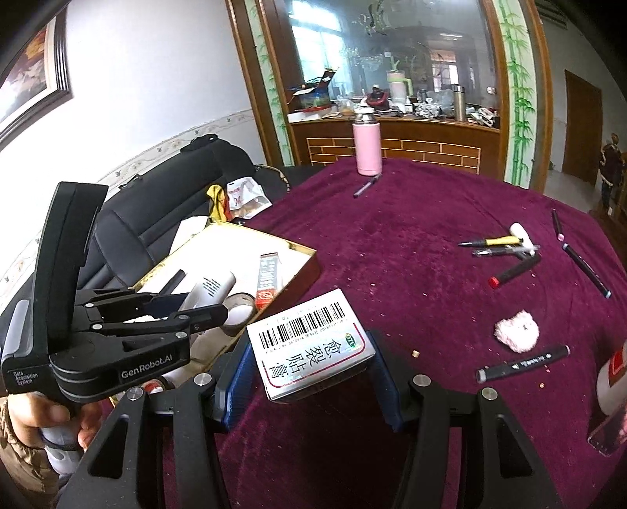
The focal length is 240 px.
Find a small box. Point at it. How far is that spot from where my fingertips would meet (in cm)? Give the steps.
Where the fingertips would meet: at (312, 336), depth ≈ 12.9 cm
Small box: at (310, 347), depth ≈ 9.3 cm
Ahead = object depth - fingertip depth = 9.3 - 12.9 = -3.6 cm
Right of the fingertips ≈ -0.1 cm
Down from the fingertips ≈ -0.6 cm
Distance = sqrt(ahead^2 + right^2 + down^2) = sqrt((-3.6)^2 + (-0.1)^2 + (-0.6)^2) = 3.7 cm
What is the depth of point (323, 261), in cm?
36.1
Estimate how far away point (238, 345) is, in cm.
9.6
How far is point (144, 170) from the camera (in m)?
1.05
